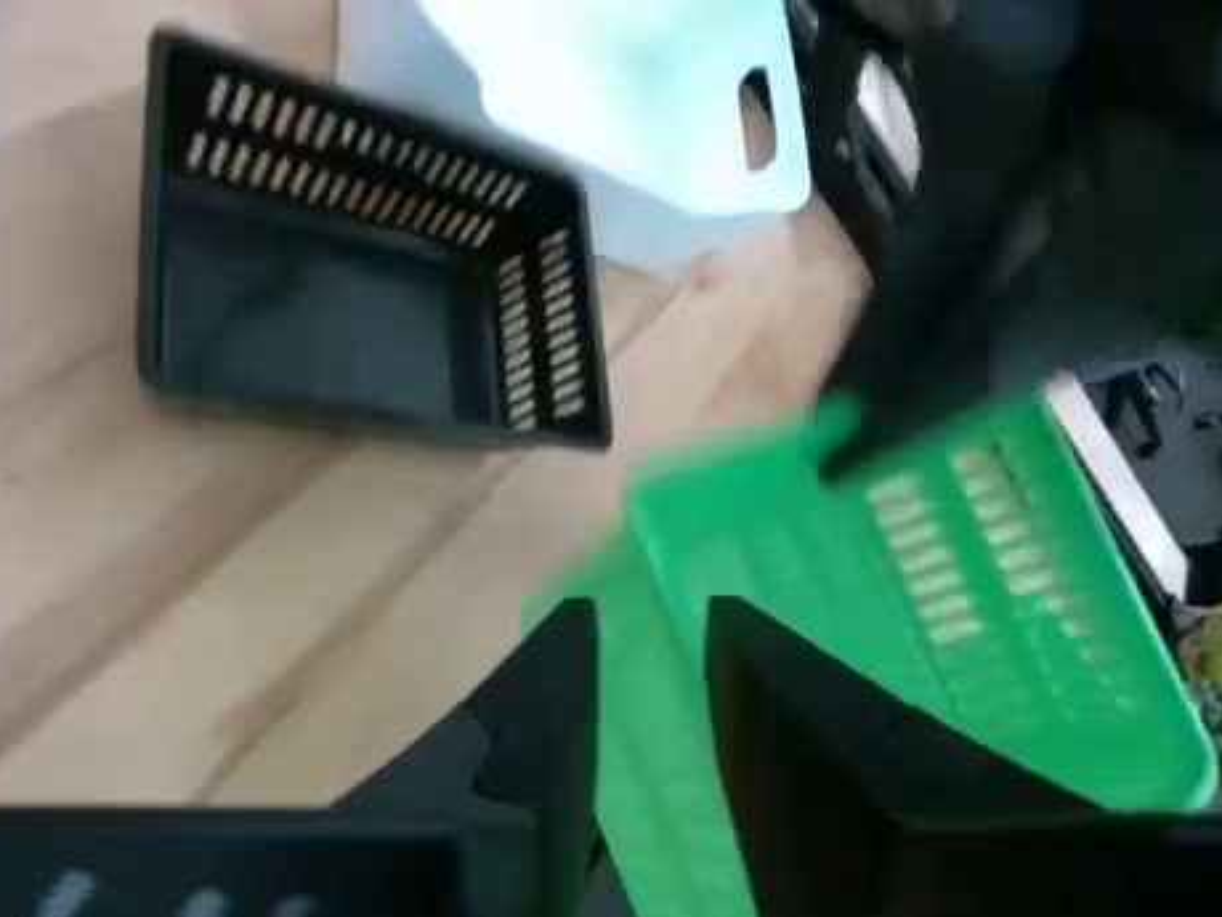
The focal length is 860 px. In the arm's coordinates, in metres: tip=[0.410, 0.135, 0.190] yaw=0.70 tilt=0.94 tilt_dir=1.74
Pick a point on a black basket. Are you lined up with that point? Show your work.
Black basket: pixel (370, 293)
Where the gripper would land if lowered straight down: (239, 756)
Error right in the image: about 0.020 m
Error up in the image: about 0.162 m
Image right, in the arm's axes = (cos(yaw), sin(yaw)) = (cos(0.70), sin(0.70)) = (0.765, 0.644)
Image up, in the arm's axes = (-sin(yaw), cos(yaw)) = (-0.644, 0.765)
Move = error right * image right + error up * image up = 0.020 * (0.765, 0.644) + 0.162 * (-0.644, 0.765) = (-0.089, 0.137) m
Goal = tip + move = (0.410, 0.135) + (-0.089, 0.137) = (0.321, 0.272) m
Distance to move = sqrt((-0.089)^2 + 0.137^2) = 0.163 m
Lined up (within 0.02 m)? 0.163 >= 0.02, so no
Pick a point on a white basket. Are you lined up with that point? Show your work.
White basket: pixel (601, 81)
Where the gripper would land if lowered straight down: (239, 756)
Error right in the image: about 0.112 m
Error up in the image: about 0.308 m
Image right, in the arm's axes = (cos(yaw), sin(yaw)) = (cos(0.70), sin(0.70)) = (0.765, 0.644)
Image up, in the arm's axes = (-sin(yaw), cos(yaw)) = (-0.644, 0.765)
Move = error right * image right + error up * image up = 0.112 * (0.765, 0.644) + 0.308 * (-0.644, 0.765) = (-0.113, 0.308) m
Goal = tip + move = (0.410, 0.135) + (-0.113, 0.308) = (0.297, 0.443) m
Distance to move = sqrt((-0.113)^2 + 0.308^2) = 0.328 m
Lined up (within 0.02 m)? 0.328 >= 0.02, so no
